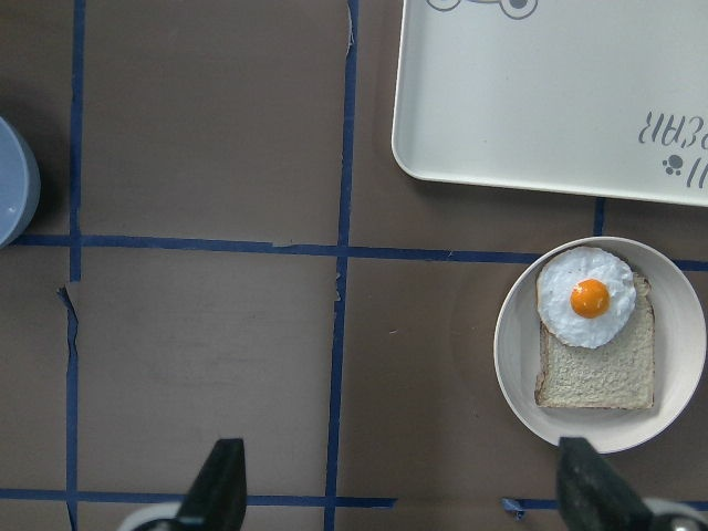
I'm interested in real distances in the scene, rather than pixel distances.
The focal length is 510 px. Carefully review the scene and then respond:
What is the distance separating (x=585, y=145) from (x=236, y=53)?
330 mm

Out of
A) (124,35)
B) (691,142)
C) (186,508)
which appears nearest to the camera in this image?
(186,508)

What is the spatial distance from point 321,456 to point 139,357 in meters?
0.191

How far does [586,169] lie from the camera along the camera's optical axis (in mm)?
477

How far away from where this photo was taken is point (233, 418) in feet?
1.563

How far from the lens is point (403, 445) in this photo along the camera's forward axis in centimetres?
48.6

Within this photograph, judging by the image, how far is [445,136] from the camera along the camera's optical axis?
1.538 ft

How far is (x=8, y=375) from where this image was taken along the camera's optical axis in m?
0.464

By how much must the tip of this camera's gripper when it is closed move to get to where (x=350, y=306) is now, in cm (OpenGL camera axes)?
(-1.9, 2.1, -31.5)

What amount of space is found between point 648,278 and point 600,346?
0.079 meters

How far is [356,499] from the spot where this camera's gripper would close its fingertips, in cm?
36.5

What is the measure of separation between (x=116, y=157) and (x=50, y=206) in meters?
0.074

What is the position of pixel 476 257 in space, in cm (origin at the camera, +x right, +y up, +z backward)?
(11.1, 1.0, -47.8)

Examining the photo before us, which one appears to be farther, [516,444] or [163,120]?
[516,444]

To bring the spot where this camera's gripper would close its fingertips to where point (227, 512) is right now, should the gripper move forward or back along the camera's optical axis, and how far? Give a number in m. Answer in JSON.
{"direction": "back", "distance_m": 0.033}

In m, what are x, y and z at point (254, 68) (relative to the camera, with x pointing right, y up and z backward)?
(-0.091, 0.179, -0.459)

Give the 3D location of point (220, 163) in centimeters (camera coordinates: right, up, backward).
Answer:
(-12.3, 9.4, -46.2)

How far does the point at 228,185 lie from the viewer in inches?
18.26

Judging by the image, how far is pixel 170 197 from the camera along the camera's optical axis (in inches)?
18.19

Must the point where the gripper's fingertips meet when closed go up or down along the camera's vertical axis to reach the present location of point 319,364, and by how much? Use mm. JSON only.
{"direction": "down", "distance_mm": 33}

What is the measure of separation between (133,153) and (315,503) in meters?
0.364

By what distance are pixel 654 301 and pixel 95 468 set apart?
544 millimetres

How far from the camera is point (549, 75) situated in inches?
18.53

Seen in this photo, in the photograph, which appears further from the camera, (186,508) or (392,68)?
(392,68)

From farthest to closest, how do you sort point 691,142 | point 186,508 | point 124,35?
point 691,142, point 124,35, point 186,508

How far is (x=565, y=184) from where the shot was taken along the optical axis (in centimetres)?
47.6

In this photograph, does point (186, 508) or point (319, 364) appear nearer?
point (186, 508)
